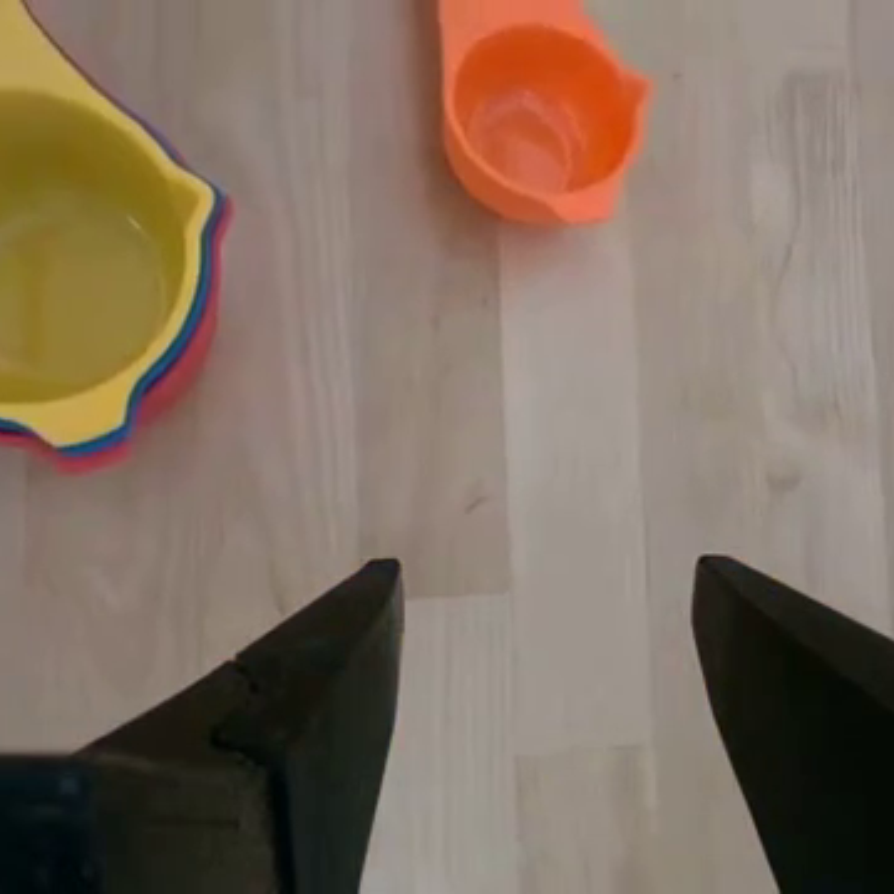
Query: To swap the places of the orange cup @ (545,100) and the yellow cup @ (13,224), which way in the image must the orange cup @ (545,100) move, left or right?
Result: Left
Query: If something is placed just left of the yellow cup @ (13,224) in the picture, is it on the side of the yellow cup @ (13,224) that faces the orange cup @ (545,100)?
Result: No
